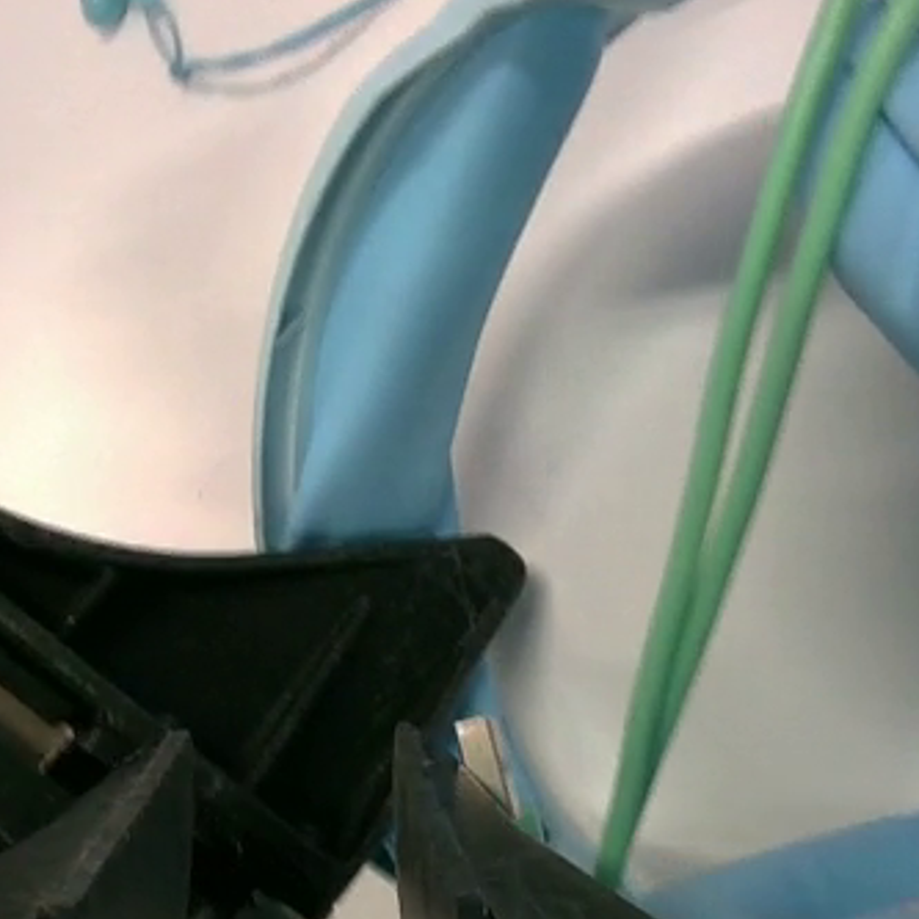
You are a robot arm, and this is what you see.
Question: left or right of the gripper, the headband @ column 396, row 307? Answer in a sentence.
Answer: The lateral correction needed for the headband @ column 396, row 307 is to the right.

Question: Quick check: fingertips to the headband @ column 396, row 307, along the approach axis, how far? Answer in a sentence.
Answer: Counting only the direction the gripper points, the headband @ column 396, row 307 is ahead of the jaw tips by 7.2 cm.

